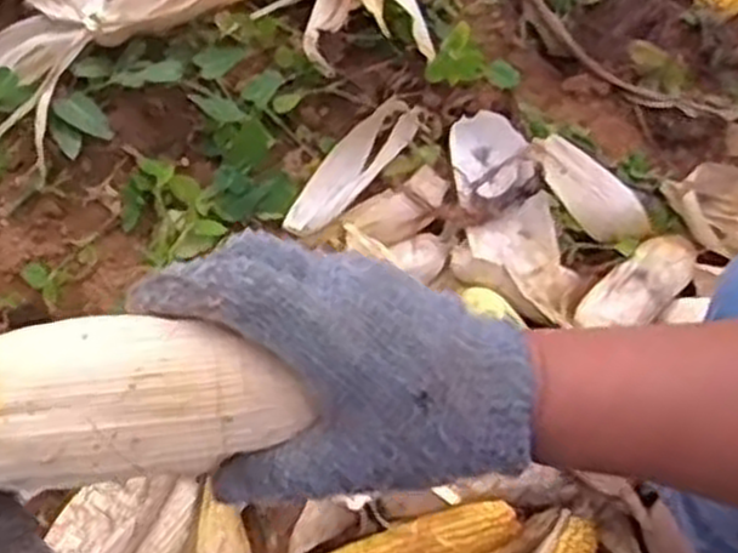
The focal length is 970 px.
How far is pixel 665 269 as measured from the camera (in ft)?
3.210

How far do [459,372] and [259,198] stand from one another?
532mm

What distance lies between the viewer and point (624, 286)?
0.932 meters

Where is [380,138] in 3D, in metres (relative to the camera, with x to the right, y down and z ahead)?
(0.009, -0.144, 1.007)

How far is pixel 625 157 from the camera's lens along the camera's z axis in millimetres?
1063

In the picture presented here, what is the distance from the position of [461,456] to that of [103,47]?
2.407 ft

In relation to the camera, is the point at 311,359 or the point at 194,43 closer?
the point at 311,359

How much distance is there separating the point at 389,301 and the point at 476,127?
24.57 inches

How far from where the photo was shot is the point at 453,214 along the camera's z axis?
935 mm

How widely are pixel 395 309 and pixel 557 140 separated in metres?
0.675

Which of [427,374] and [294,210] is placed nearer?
[427,374]

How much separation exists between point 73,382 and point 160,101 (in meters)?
0.689

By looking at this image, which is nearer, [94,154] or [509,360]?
[509,360]

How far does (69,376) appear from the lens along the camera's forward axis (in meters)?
0.332

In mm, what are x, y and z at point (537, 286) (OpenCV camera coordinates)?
(154, 9, 917)

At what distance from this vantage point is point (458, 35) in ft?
3.043

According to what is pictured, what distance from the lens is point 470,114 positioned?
1.024 meters

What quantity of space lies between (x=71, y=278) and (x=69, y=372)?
0.598 meters

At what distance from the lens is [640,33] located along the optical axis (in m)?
1.117

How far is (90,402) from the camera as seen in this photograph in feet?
1.096

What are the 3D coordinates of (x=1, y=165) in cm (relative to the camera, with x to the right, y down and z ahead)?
(-37.8, -11.4, 96.3)
